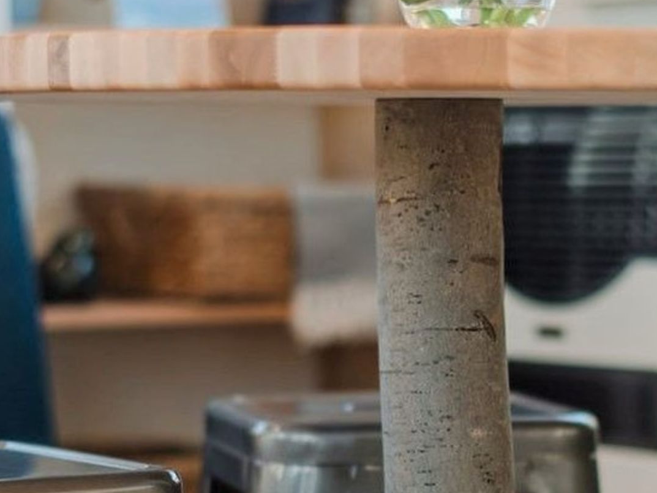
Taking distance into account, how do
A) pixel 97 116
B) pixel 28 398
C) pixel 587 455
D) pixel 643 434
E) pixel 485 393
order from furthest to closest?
1. pixel 97 116
2. pixel 643 434
3. pixel 28 398
4. pixel 587 455
5. pixel 485 393

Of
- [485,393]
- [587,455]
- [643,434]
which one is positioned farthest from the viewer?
[643,434]

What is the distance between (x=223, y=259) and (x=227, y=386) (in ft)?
1.53

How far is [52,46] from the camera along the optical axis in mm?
1264

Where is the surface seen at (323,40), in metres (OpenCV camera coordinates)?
(0.00, -0.12, 1.16)

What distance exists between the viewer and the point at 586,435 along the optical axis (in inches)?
66.9

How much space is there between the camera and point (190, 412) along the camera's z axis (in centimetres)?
365

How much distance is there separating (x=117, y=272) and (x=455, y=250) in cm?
206

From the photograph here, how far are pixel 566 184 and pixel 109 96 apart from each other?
1658 millimetres

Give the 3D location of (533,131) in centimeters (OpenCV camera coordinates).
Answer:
(31, -18, 300)

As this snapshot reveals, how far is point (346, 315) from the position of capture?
3.25m

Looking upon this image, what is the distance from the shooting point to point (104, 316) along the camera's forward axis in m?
3.19

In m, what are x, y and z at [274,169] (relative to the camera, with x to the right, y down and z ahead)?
(-0.10, -0.14, 3.70)

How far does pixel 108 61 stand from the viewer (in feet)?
4.03

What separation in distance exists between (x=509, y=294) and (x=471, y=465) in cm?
161

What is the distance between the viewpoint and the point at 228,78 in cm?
118

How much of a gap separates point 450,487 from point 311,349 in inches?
88.7

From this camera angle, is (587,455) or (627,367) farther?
(627,367)

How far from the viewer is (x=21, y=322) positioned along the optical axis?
2393 millimetres

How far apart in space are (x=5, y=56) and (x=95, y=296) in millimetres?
2075

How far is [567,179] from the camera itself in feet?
9.69

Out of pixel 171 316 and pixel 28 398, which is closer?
pixel 28 398

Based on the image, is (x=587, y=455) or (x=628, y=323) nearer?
(x=587, y=455)
